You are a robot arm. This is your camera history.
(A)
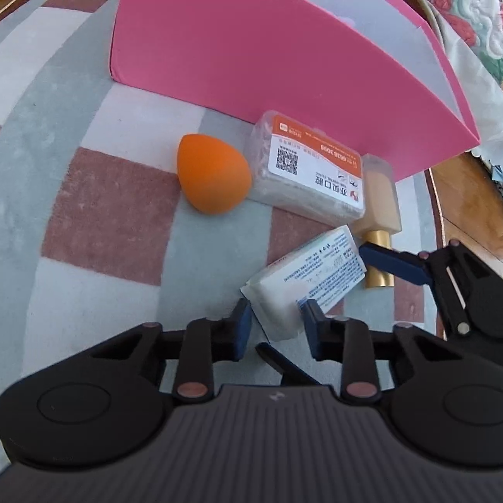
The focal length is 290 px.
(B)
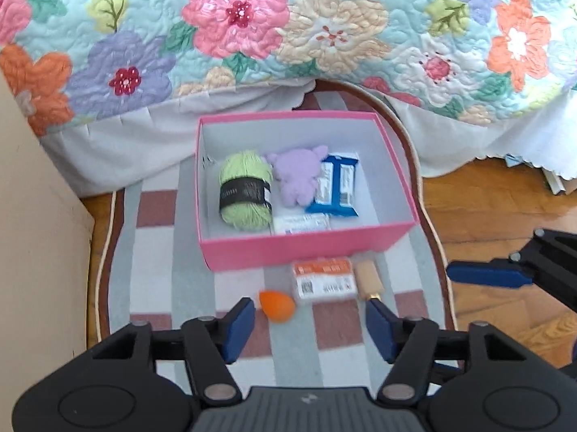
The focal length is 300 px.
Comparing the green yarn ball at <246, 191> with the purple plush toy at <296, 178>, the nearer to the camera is the green yarn ball.
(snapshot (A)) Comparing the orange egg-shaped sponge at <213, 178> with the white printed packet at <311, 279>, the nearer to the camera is the orange egg-shaped sponge.
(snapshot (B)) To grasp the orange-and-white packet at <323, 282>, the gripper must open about 5.8 cm.
